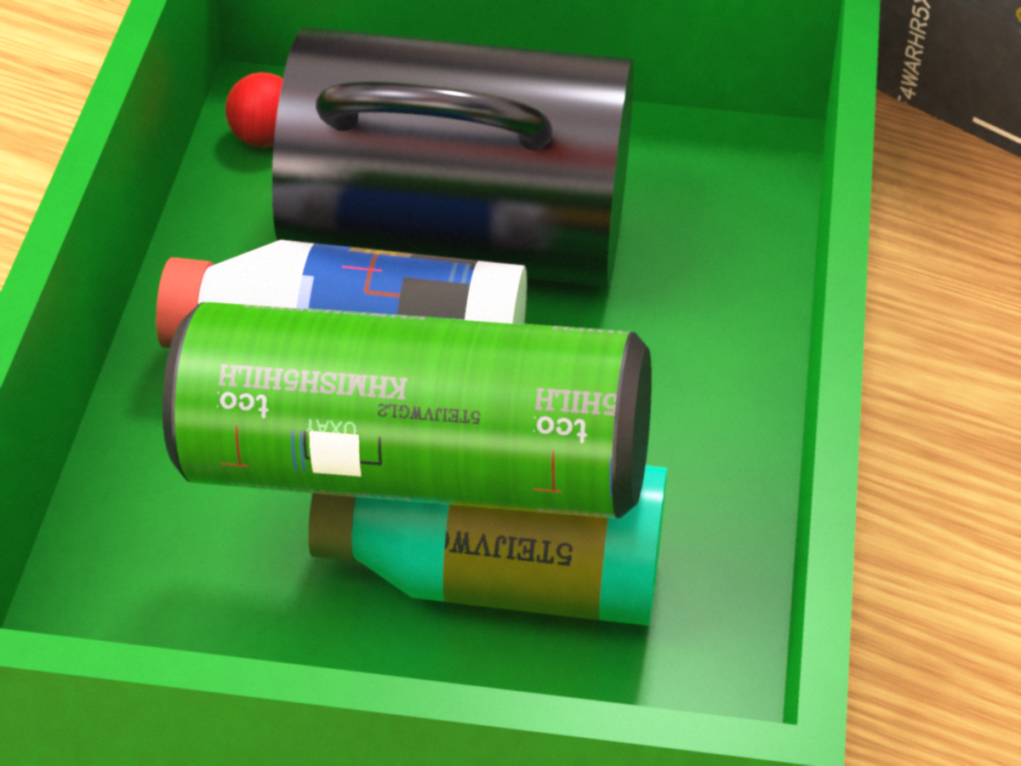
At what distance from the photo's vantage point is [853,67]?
82.5 centimetres

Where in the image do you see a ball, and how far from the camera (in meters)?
(254,109), 0.884 meters

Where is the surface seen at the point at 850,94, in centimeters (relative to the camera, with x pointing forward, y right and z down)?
(81.4, 11.4, -9.7)

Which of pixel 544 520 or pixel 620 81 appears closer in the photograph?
pixel 544 520

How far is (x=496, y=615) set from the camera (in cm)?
73.6

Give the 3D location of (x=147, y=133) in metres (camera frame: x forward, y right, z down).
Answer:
(0.840, -0.126, -0.087)

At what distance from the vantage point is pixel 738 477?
78.2 cm

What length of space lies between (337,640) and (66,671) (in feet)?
0.40

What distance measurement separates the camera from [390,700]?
2.031ft

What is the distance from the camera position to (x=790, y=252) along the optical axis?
34.06 inches

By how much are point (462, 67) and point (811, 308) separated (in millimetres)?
149

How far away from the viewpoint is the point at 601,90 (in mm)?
802

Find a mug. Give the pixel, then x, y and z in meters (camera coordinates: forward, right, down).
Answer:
(454,151), at (0.798, -0.018, -0.077)

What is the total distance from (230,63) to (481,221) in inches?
7.20

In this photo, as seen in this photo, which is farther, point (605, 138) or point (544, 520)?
point (605, 138)

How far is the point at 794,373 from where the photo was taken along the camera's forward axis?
2.686 feet

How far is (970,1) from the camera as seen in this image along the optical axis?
0.89m

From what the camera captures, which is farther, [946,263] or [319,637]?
[946,263]

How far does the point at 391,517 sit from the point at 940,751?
174 mm
